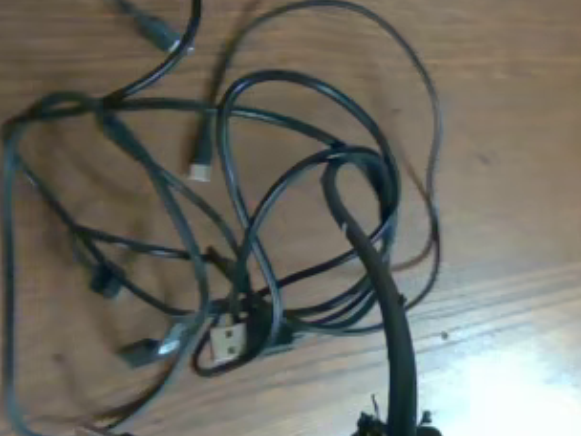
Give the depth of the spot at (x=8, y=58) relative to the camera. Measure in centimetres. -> 30.0 cm
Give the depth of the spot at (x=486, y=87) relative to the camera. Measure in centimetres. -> 39.5 cm
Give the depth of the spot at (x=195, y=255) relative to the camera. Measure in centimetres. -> 32.9 cm
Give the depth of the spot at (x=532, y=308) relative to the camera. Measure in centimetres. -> 41.5 cm
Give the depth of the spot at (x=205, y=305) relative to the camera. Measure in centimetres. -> 33.0 cm
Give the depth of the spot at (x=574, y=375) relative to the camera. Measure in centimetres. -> 43.4 cm
